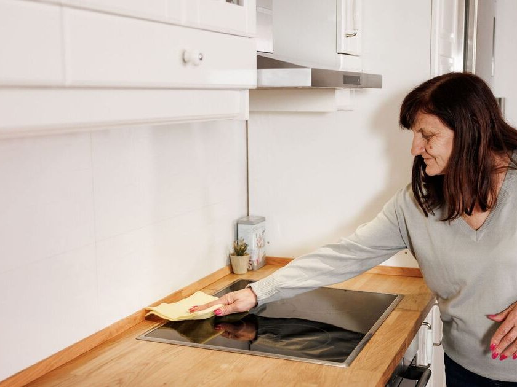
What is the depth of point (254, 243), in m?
2.434
